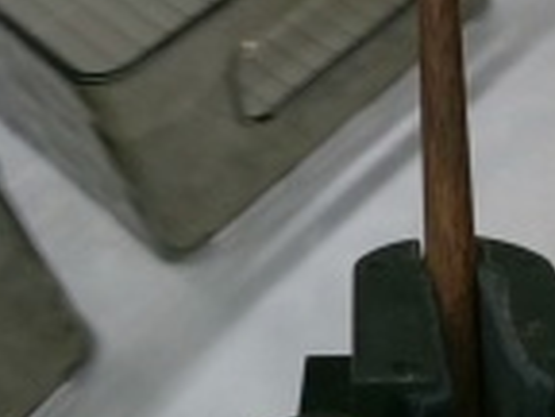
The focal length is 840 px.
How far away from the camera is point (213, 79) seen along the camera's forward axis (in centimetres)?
20.9

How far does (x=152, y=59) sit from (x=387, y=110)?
103 millimetres

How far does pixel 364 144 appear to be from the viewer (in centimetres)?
26.4

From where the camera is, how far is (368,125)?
268mm

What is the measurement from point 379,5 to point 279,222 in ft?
0.227

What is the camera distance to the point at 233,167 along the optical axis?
0.235 metres

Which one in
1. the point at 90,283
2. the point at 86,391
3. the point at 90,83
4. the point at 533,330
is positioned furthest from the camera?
the point at 90,283

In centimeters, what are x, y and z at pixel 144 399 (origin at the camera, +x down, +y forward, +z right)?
(5.1, 22.4, -3.4)

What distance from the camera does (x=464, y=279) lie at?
0.099 metres

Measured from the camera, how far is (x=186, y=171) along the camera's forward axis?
223mm

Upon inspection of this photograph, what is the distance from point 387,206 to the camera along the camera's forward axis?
24.9cm

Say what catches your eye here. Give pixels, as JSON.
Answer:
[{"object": "brown chopstick", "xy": [437, 21]}]

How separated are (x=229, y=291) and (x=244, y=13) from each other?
79 mm

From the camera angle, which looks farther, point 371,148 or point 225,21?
point 371,148

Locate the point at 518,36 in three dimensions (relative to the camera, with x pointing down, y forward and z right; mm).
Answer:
(-59, 283, 83)

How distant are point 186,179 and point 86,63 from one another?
94 millimetres

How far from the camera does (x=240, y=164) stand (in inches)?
9.35
